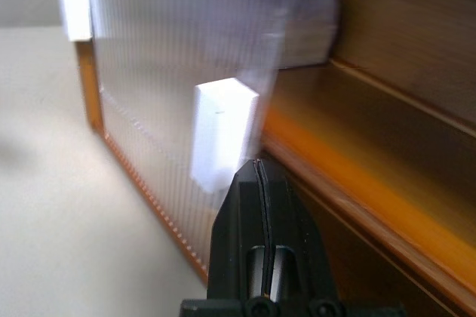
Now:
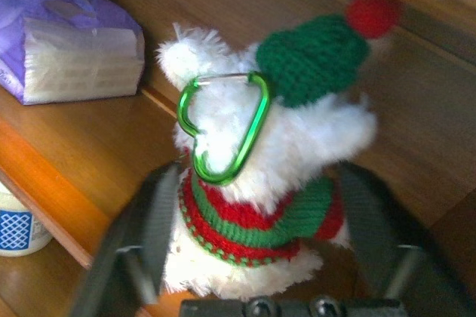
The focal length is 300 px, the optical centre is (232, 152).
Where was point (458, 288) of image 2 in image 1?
on the gripper
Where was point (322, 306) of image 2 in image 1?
on the gripper
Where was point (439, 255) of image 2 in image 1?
on the gripper
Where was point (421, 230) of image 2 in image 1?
on the gripper
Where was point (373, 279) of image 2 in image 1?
on the gripper
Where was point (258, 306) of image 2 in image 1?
on the gripper
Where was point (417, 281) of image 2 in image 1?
on the gripper
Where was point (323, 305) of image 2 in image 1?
on the gripper
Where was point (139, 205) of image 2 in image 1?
on the gripper
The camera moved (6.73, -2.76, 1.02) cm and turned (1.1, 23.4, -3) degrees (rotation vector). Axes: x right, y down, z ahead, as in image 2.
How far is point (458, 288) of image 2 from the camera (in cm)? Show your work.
Same point in image 1: it moves with the camera, so can't triangulate
Depth by eye ~ 6.3 cm
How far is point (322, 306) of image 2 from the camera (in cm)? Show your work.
Same point in image 1: it moves with the camera, so can't triangulate
Depth by eye ~ 6.5 cm
